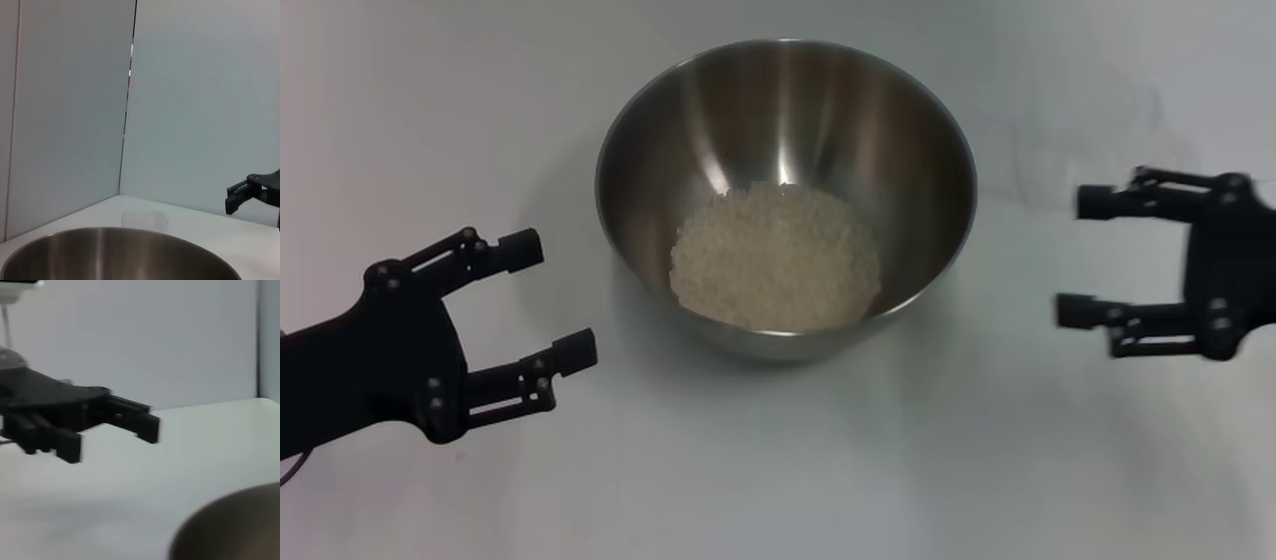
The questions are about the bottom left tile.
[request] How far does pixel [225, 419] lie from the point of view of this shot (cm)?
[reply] 91.1 cm
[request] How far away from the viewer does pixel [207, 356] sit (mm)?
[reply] 978 mm
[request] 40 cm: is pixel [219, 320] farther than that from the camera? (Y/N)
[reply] Y
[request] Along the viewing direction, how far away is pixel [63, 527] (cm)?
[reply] 58.8 cm
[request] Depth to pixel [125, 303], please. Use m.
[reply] 0.913 m
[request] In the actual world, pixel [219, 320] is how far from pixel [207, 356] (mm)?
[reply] 64 mm
